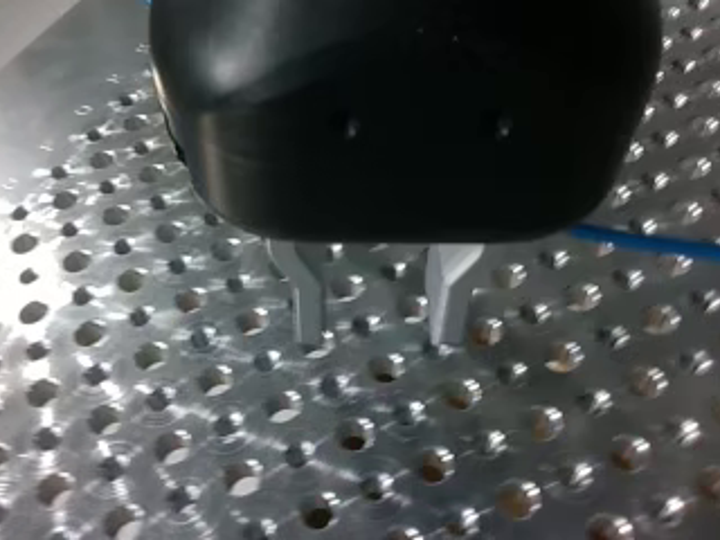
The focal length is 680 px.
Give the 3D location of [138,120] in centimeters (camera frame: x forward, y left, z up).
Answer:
(24.6, 8.0, 5.4)

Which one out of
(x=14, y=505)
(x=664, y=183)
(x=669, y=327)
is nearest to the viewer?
(x=14, y=505)

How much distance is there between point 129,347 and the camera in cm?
18.5

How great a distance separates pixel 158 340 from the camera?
0.19 m

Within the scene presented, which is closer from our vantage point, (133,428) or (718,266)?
(133,428)

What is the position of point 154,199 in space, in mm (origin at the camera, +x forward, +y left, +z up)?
(221, 67, 23)

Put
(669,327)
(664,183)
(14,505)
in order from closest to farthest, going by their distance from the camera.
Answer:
(14,505) → (669,327) → (664,183)

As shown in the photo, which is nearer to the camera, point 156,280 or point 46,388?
point 46,388

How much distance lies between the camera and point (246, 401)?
17.3 cm

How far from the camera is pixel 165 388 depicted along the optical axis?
17.6cm

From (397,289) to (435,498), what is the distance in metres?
0.06

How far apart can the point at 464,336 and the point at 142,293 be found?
9.2 cm

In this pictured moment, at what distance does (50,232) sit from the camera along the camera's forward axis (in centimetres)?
21.2

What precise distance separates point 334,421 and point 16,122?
0.555ft

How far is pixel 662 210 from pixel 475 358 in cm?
7.7

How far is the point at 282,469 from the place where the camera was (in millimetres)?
161

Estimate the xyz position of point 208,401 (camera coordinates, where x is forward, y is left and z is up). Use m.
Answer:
(0.173, 0.039, -0.034)

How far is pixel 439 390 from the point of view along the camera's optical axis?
0.567 ft

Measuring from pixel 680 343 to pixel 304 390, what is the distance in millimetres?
97

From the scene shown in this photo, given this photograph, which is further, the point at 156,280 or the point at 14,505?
the point at 156,280

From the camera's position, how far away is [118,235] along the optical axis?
21.1cm

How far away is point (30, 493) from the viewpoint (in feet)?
0.52

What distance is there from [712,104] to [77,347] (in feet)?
0.70
